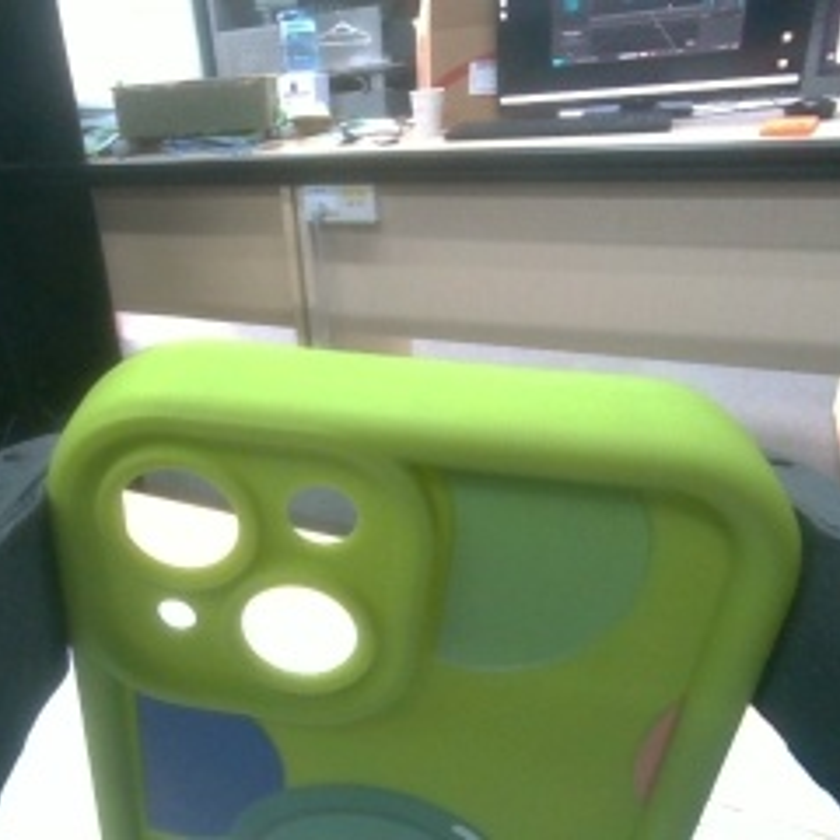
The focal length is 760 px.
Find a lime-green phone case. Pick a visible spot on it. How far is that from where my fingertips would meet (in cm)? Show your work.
Where the fingertips would meet: pixel (371, 465), depth ≈ 11.2 cm
Lime-green phone case: pixel (432, 642), depth ≈ 8.4 cm
Ahead = object depth - fingertip depth = 8.4 - 11.2 = -2.8 cm
Right of the fingertips ≈ 0.5 cm
Down from the fingertips ≈ 1.8 cm
Distance = √(ahead² + right² + down²) = √((-2.8)² + 0.5² + 1.8²) = 3.4 cm
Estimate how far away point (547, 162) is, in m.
1.17
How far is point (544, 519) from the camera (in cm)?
7.8
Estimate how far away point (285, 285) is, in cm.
183.2
